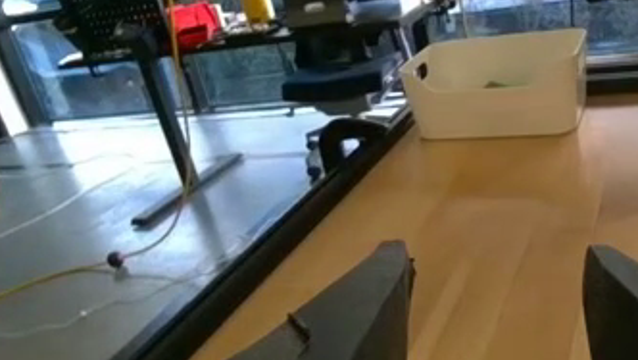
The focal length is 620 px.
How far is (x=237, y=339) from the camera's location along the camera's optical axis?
438 millimetres

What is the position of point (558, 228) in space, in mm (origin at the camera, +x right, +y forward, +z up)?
(185, 458, -38)

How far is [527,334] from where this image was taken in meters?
0.356

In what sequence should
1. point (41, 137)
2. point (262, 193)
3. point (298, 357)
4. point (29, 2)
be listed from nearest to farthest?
1. point (298, 357)
2. point (262, 193)
3. point (29, 2)
4. point (41, 137)

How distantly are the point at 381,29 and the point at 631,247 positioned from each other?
69.08 inches

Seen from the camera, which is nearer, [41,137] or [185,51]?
[185,51]

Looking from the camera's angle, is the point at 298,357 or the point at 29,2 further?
the point at 29,2

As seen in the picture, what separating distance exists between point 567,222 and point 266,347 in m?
0.440

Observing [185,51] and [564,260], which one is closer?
[564,260]

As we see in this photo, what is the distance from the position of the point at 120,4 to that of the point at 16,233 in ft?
4.919

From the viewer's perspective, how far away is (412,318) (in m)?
0.405

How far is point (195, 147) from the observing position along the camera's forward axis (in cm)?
415.2

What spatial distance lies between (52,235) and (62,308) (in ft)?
2.793

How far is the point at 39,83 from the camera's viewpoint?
17.825 feet

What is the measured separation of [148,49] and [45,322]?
1072 millimetres

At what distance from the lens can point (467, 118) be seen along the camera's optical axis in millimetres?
667

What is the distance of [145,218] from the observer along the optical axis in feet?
10.406

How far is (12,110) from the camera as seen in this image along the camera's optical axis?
5.434 metres

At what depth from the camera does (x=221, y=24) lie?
2682mm

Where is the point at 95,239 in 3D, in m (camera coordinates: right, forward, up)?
(-1.006, 3.133, -0.273)

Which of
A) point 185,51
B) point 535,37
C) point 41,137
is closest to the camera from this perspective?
point 535,37

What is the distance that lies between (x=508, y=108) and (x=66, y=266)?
2.642m

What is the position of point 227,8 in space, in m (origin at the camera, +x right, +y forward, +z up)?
(-0.504, 3.730, 0.988)
